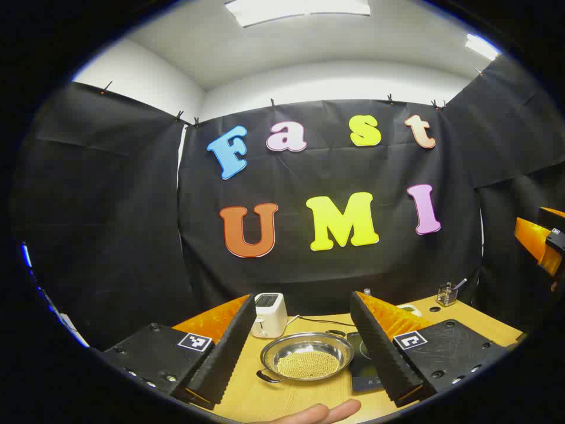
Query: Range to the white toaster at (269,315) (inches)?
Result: 21.8 inches
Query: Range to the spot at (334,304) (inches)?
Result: 31.6 inches
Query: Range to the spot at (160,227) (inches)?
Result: 33.7 inches
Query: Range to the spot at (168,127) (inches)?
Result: 39.5 inches
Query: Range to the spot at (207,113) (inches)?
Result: 73.7 inches
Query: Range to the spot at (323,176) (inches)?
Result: 38.1 inches
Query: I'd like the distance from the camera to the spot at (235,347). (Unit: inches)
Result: 3.2 inches
